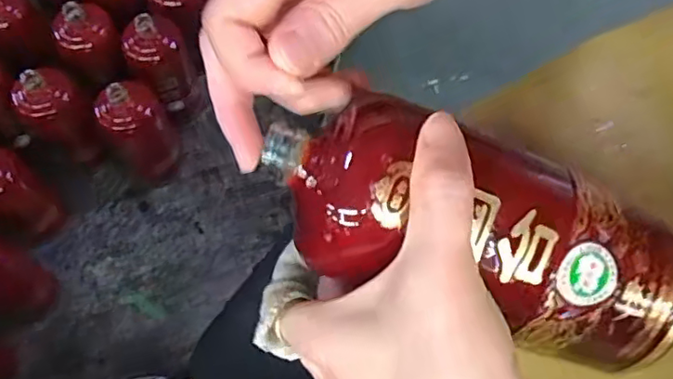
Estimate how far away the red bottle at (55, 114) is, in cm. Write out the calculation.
Edge pixels: (22, 72), (97, 157)
Actual size ≈ 15.7 cm
Size in the image = √((97 - 22)² + (157 - 72)²) = 113 px
Focal length ≈ 580 px
Depth = focal length · actual size / size in the image = 580 · 15.7 / 113 = 80.6 cm
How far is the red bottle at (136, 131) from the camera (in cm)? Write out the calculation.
Edge pixels: (111, 83), (166, 177)
Actual size ≈ 14.9 cm
Size in the image = √((166 - 111)² + (177 - 83)²) = 109 px
Depth = focal length · actual size / size in the image = 580 · 14.9 / 109 = 79.3 cm
